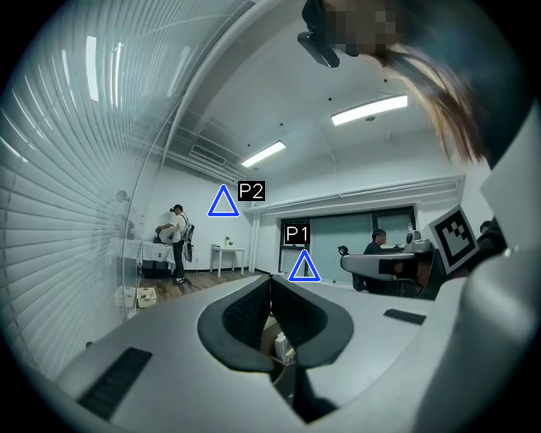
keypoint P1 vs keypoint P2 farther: keypoint P2
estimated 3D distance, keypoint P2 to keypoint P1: 3.16m
